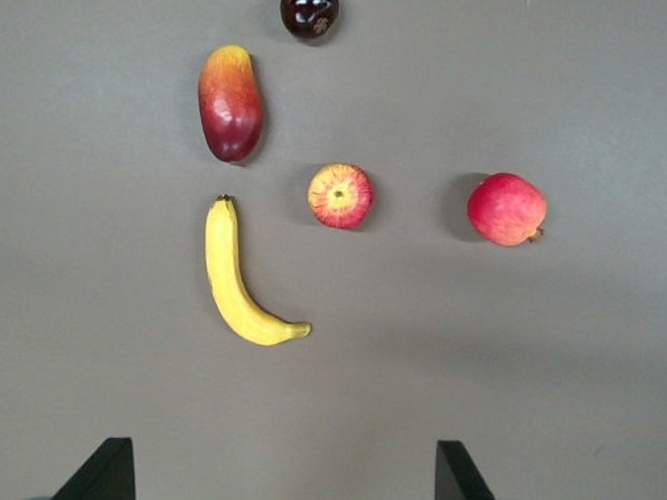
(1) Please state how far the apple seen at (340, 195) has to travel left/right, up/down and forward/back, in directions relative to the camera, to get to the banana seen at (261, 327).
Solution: Left by 9.0 centimetres, down by 14.6 centimetres, forward by 6.7 centimetres.
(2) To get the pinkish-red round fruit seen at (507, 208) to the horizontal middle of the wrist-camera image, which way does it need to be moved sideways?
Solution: Left.
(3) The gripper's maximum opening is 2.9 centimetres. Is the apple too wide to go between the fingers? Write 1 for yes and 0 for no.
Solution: 1
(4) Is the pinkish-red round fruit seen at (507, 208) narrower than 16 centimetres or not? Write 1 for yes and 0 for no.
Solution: 1
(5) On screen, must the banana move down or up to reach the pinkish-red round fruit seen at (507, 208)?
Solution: Up.
